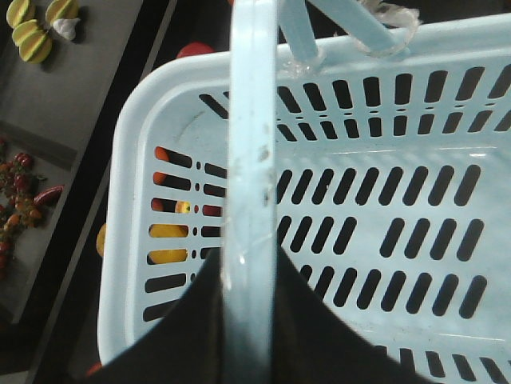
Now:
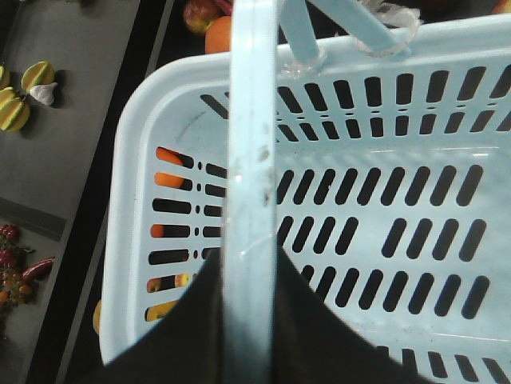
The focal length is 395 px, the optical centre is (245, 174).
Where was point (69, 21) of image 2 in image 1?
out of view
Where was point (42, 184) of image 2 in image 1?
[58, 116]
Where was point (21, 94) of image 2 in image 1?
[45, 27]
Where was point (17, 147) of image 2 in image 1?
[37, 80]
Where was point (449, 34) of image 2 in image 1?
moved
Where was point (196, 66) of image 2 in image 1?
moved
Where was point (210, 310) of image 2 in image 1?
on the gripper
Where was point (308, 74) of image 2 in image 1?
moved
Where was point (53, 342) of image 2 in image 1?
[57, 261]
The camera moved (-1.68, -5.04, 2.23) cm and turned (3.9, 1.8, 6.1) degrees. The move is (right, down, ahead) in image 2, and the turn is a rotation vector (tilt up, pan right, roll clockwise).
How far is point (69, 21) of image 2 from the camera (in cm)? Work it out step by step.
Same point in image 1: out of view, so can't triangulate
Estimated depth ≈ 112.1 cm
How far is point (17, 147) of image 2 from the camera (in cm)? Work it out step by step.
Same point in image 1: (37, 80)
Lens distortion: small
Without the rotation = (37, 80) rotated by (-3.9, -1.8, -6.1) degrees = (16, 130)
Shift in y = 130 - 147 = -17 px
Pixels from centre = 130 - 174 = -44 px
Depth = (focal length × move down - pixels from centre × move ahead) / shift = (395 × (-5.04) - (-44) × 2.23) / (-17) = (-1990.8 - (-98.12)) / (-17) = -1892.68 / (-17) = 111.3 cm
